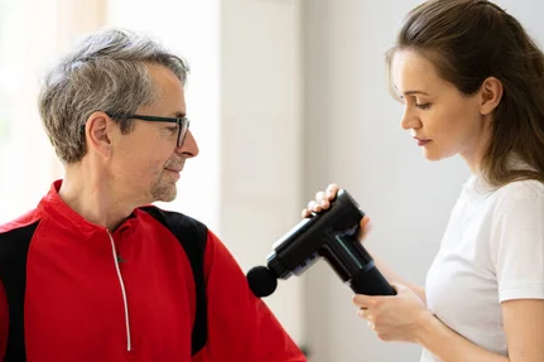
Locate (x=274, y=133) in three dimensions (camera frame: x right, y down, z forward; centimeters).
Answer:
(1, -18, 306)

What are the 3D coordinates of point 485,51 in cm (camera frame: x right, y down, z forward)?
(39, -24, 152)

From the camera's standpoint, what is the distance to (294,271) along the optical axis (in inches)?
64.8

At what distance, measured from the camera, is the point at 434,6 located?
1561mm

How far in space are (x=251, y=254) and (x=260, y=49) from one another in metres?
0.73

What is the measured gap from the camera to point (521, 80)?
5.02ft

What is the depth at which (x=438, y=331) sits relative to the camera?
4.91 feet

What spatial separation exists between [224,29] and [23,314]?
1.60 metres

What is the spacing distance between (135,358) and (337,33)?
6.12ft

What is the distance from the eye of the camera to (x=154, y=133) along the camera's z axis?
1676 mm

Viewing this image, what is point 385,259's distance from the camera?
9.78 ft

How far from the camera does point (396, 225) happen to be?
2947 millimetres

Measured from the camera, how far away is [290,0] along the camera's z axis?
3110 millimetres

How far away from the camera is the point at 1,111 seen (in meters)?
2.98

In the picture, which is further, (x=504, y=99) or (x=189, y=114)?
(x=189, y=114)

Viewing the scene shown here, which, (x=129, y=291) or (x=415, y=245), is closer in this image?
(x=129, y=291)

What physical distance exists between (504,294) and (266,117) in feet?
5.68

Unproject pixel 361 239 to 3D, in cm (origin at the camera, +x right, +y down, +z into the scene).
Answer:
(18, 12, 166)

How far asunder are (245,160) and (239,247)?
31 centimetres

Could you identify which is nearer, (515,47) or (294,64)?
(515,47)

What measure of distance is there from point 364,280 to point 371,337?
1.47 m
